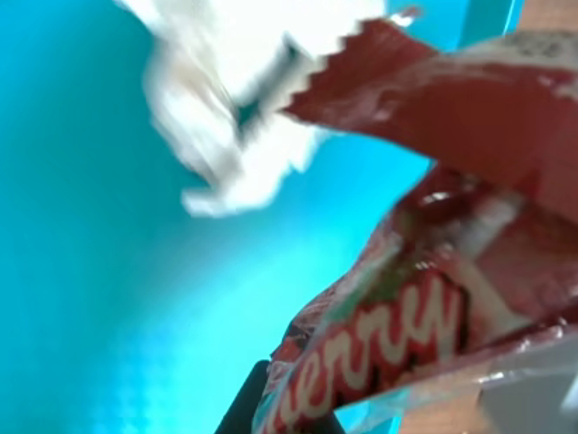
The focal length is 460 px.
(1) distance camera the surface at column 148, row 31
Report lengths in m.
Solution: 0.186
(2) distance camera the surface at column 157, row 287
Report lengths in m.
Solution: 0.241
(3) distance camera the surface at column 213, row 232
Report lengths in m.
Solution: 0.228
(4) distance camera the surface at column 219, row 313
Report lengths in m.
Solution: 0.250
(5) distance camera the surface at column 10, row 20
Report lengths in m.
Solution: 0.182
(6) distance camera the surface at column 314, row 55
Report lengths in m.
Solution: 0.172
